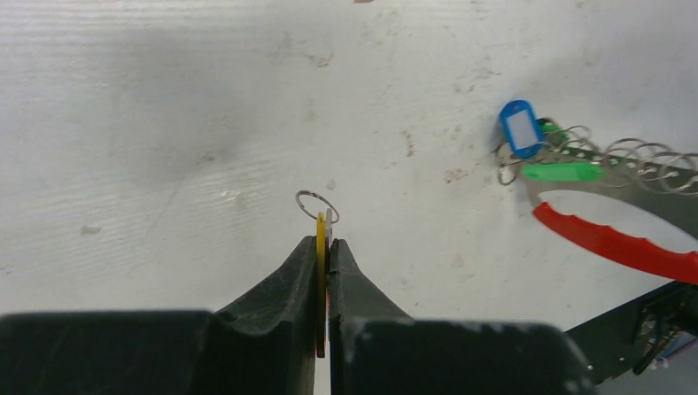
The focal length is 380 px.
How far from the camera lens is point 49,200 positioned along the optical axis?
7.23 inches

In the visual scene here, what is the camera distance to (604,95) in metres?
0.33

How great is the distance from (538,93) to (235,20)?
0.755 ft

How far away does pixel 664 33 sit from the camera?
340mm

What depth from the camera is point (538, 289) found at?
390 mm

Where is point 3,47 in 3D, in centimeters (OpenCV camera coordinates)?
(-14.7, -6.4, 15.9)

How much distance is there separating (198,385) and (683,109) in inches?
20.22

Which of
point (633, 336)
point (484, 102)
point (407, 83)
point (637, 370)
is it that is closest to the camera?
point (407, 83)

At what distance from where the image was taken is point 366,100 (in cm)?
23.9

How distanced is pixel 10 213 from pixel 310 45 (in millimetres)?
173

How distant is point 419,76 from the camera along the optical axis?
250 mm

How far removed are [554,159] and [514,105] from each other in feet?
0.16

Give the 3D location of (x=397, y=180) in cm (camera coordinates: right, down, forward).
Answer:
(3.4, -1.2, 27.0)

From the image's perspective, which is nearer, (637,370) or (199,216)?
(199,216)

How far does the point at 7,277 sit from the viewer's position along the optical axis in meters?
0.19

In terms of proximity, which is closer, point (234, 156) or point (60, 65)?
point (60, 65)

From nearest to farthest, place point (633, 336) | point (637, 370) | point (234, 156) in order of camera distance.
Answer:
point (234, 156), point (633, 336), point (637, 370)

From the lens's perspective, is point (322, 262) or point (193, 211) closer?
point (322, 262)

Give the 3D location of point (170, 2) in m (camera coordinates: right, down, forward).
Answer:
(-0.084, -0.092, 0.179)

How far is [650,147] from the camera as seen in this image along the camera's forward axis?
0.39 meters

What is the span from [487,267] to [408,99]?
178mm

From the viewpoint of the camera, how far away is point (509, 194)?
1.064 feet

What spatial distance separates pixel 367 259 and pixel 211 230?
0.373ft
